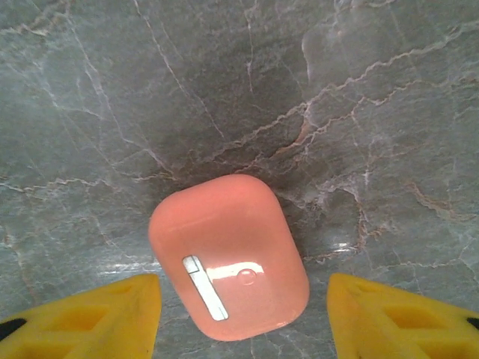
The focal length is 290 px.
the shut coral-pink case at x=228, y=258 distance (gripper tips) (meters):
0.012
